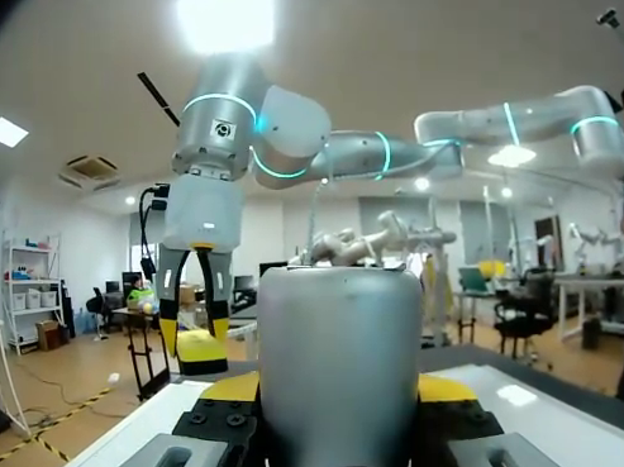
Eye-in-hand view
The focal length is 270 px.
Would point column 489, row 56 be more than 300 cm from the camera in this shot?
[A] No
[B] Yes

A

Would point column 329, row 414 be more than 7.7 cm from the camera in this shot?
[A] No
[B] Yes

A

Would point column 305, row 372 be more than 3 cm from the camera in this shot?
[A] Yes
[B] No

A

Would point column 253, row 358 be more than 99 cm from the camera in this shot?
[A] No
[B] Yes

B

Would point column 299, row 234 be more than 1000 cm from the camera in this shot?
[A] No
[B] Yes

A

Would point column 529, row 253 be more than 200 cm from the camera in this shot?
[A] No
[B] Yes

B

